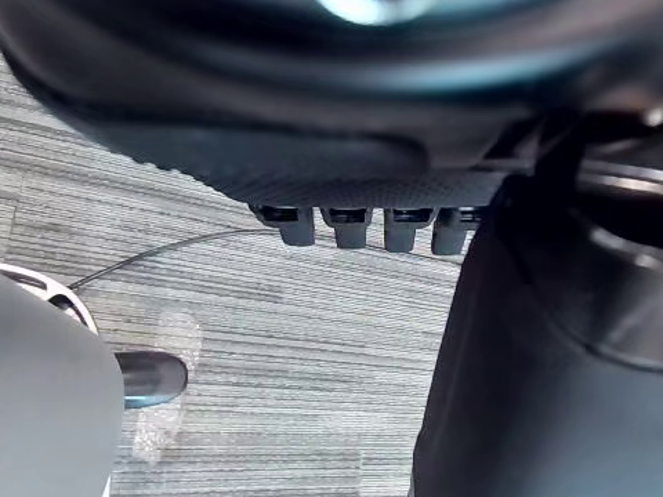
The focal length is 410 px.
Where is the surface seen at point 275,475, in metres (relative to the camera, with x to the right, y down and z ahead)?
(-0.078, 0.316, 0.559)

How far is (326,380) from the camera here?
1.964 ft

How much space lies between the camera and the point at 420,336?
2.115 feet

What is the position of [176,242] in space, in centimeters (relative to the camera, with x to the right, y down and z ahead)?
(-20.1, -0.6, 56.9)

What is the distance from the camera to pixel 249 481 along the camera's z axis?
55.0 cm

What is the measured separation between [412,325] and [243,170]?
608mm

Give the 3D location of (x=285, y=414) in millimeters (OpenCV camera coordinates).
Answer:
(-66, 237, 577)

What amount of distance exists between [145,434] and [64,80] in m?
0.580

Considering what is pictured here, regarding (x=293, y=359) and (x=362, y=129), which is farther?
(x=293, y=359)

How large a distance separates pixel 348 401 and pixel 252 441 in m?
0.144

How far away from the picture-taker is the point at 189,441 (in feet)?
1.787

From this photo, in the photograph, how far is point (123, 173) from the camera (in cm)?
57.1

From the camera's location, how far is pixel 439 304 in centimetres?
66.3

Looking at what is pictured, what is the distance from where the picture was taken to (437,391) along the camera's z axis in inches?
2.44

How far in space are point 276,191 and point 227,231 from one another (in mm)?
525

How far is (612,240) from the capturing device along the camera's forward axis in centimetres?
3.9

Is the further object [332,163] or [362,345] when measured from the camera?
[362,345]

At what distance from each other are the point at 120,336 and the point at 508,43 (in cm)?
59.7

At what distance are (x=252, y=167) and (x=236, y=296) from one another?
54.2cm

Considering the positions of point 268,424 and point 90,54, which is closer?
point 90,54

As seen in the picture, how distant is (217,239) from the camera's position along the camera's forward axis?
1.971 ft
